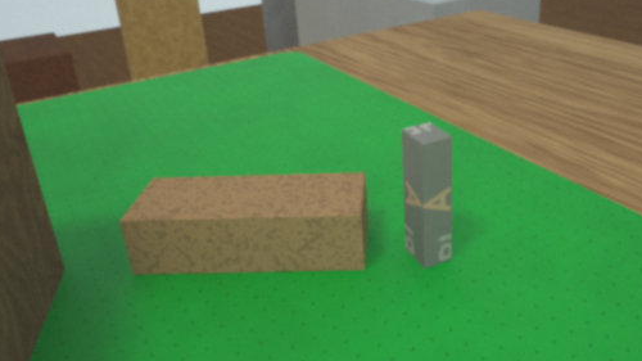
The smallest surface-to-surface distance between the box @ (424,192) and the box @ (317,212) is 2 cm.
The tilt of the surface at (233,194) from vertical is 90 deg.
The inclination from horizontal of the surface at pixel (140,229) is 90 deg.
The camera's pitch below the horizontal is 27 deg.
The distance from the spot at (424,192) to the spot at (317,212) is 5 cm.
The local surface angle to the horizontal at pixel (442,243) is 90 deg.
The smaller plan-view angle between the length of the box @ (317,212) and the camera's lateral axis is 6 deg.
